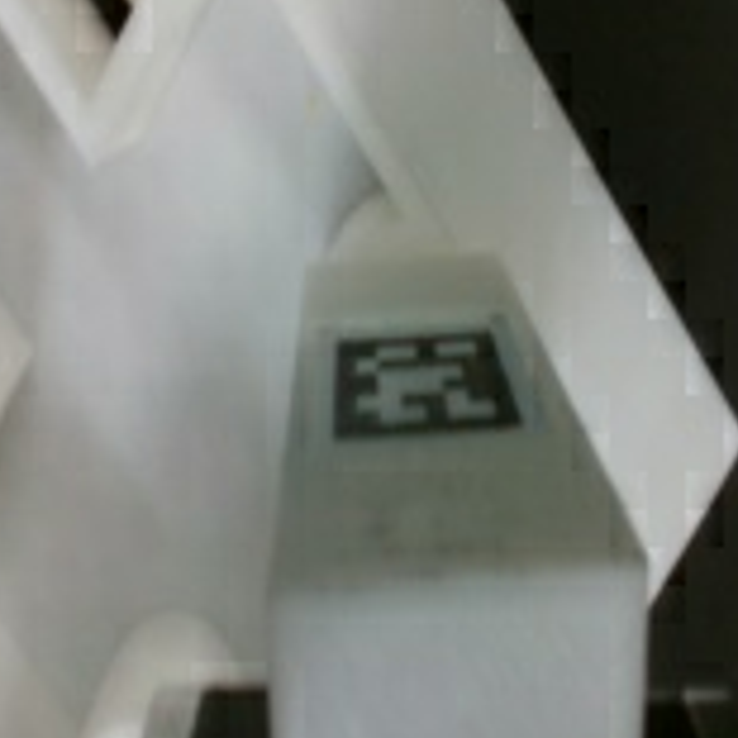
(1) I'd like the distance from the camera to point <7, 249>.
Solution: 14.4 cm
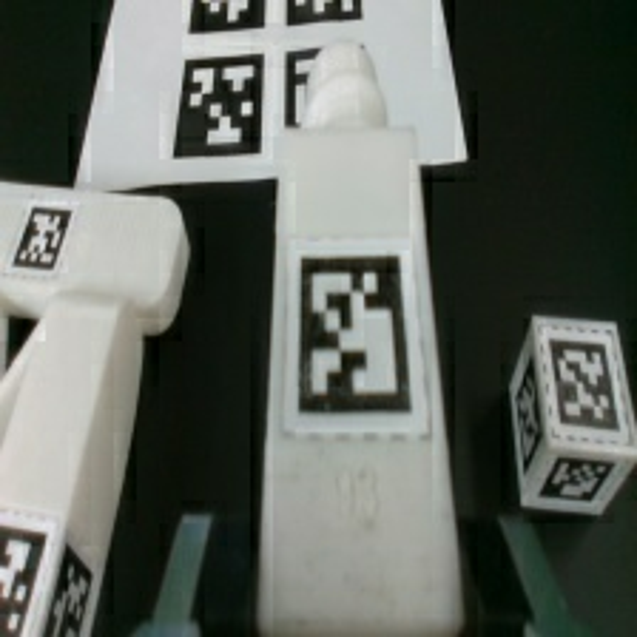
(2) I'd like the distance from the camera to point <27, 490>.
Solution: 15.3 cm
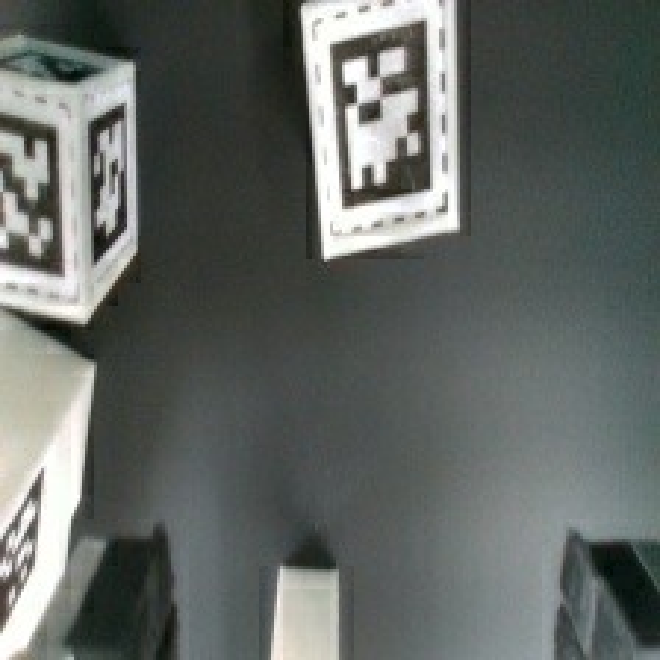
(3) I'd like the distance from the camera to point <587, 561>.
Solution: 7.8 cm
